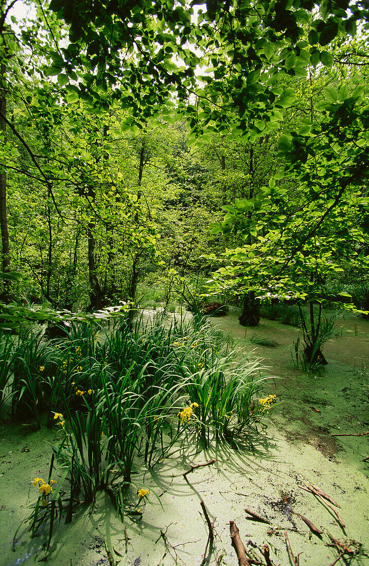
<question>i need the depth for the submerged stick at 324,502
A. 0.4 m
B. 0.9 m
C. 1.9 m</question>
<answer>C</answer>
<question>i need the depth for the surface at 115,92
A. 2.3 m
B. 5.1 m
C. 3.4 m
D. 1.6 m</question>
<answer>A</answer>
<question>i need the depth for the surface at 192,130
A. 2.4 m
B. 1.3 m
C. 0.7 m</question>
<answer>A</answer>
<question>i need the depth for the surface at 293,22
A. 4.7 m
B. 2.7 m
C. 1.6 m
D. 0.9 m</question>
<answer>C</answer>
<question>i need the depth for the surface at 92,478
A. 0.4 m
B. 1.9 m
C. 0.9 m</question>
<answer>B</answer>
<question>Roughly how far is the surface at 293,22 from the submerged stick at 324,502 in the actual scene?
A. 2.9 m
B. 1.9 m</question>
<answer>A</answer>
